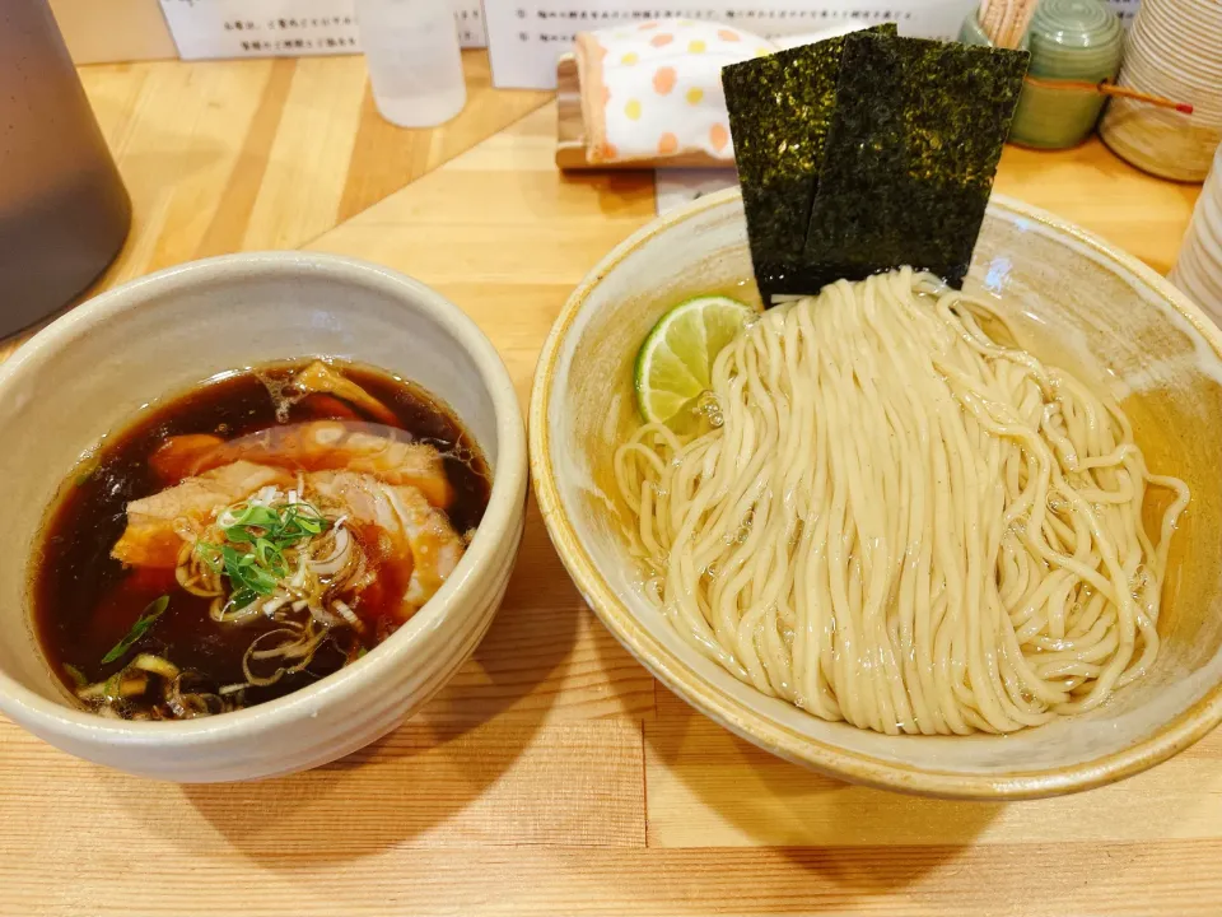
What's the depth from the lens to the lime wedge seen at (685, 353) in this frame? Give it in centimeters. approx. 40.1cm
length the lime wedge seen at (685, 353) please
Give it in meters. approx. 0.046m
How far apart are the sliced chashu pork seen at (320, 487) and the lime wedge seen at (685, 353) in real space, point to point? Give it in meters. approx. 0.123m
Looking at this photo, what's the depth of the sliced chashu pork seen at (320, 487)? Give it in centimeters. approx. 35.7cm
